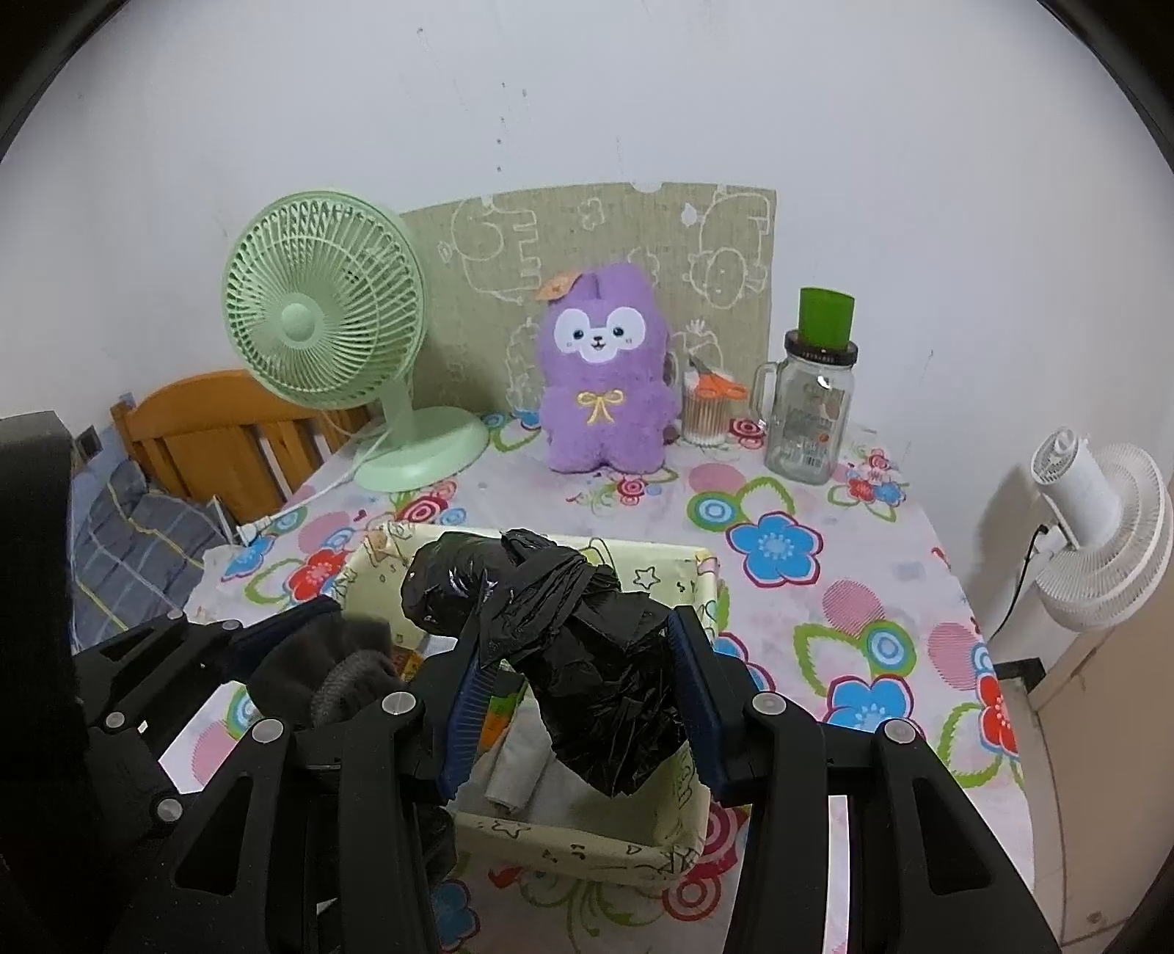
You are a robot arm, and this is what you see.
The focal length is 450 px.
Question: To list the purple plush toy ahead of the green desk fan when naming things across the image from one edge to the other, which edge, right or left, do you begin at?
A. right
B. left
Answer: A

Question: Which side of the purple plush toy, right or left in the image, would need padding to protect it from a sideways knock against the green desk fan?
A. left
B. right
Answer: A

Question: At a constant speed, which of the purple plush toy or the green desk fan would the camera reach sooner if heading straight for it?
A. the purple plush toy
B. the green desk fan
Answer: B

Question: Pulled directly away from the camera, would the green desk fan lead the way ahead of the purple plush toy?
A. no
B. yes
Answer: A

